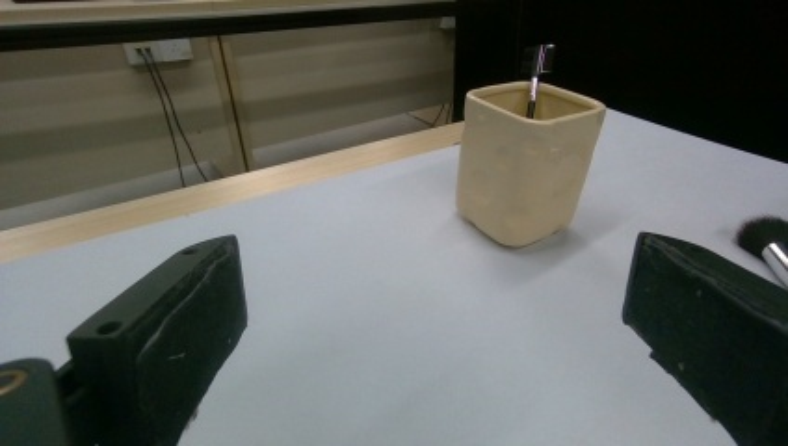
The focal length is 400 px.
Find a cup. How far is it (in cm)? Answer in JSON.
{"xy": [526, 155], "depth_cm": 27.3}
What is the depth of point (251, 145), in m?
1.485
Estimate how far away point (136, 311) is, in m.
0.061
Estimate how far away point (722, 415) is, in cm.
6.9
